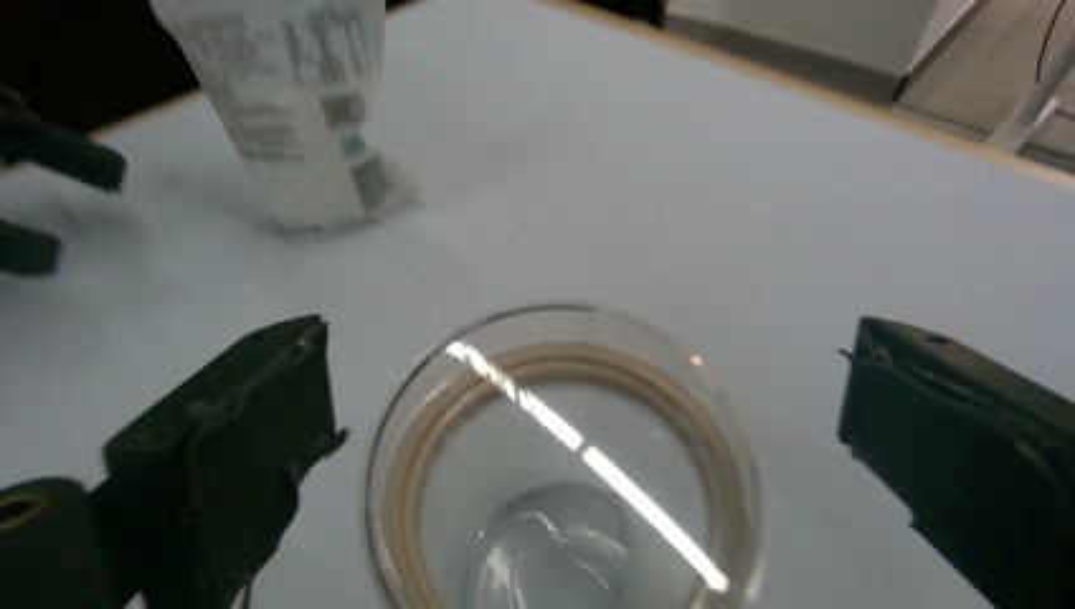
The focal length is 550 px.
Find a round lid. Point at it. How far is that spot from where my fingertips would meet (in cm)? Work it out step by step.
Where the fingertips would meet: at (580, 336), depth ≈ 11.2 cm
Round lid: at (561, 493), depth ≈ 21.0 cm
Ahead = object depth - fingertip depth = 21.0 - 11.2 = 9.8 cm
Right of the fingertips ≈ 0.1 cm
Down from the fingertips ≈ 6.6 cm
Straight-line distance = √(ahead² + right² + down²) = √(9.8² + 0.1² + 6.6²) = 11.8 cm
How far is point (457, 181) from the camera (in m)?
0.335
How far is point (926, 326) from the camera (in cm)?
24.7
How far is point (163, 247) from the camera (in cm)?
31.3
